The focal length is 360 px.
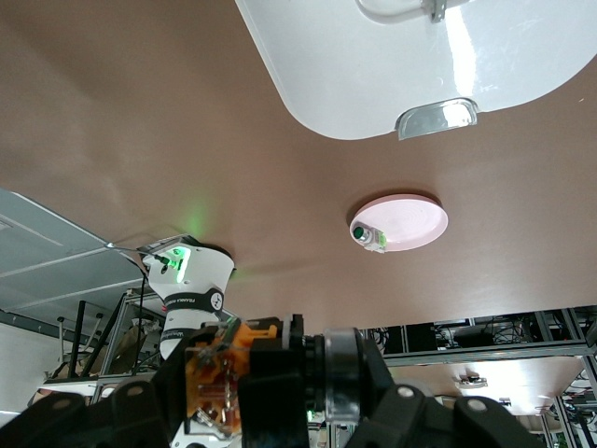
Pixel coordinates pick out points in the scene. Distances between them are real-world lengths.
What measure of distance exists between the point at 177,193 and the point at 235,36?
0.327 metres

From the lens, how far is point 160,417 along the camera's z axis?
0.309 ft

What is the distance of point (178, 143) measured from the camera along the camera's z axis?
53.9cm

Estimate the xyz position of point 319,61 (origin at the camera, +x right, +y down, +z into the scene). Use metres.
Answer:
(0.013, -0.121, 0.260)

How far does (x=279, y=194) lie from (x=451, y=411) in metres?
0.550

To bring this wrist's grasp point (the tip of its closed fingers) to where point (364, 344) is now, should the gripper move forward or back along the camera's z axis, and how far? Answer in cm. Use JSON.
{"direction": "back", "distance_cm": 1.9}

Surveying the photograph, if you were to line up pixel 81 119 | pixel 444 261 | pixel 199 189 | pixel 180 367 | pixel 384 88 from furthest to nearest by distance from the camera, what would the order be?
pixel 444 261 → pixel 199 189 → pixel 81 119 → pixel 384 88 → pixel 180 367

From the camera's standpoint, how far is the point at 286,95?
288 millimetres

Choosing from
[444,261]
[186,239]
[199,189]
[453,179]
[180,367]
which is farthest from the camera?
[444,261]

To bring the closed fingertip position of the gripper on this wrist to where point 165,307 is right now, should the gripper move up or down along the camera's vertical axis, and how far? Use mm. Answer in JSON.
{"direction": "down", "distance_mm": 121}

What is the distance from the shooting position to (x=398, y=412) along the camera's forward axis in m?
0.102

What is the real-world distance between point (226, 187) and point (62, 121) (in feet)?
0.830

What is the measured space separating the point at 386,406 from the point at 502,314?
120.9 centimetres

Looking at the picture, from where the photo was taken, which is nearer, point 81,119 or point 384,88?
point 384,88

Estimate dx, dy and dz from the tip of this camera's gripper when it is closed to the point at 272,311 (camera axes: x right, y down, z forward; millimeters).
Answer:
(-82, 205, 998)

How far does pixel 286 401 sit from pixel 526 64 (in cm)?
27.6

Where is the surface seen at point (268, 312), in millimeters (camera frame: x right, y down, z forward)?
(-108, 273, 1173)

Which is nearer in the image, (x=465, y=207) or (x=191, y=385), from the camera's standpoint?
(x=191, y=385)

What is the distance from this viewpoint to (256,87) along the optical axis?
1.484ft

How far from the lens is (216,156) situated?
560 millimetres

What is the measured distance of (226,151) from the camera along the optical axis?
552 mm

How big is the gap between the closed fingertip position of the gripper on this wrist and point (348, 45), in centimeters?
21.1

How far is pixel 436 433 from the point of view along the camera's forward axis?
0.103 meters

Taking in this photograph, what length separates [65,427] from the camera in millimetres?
97

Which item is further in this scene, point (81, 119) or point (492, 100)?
point (81, 119)

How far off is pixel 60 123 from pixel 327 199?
0.427 m

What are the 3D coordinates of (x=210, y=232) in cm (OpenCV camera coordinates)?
(-19.2, 1.0, 76.1)
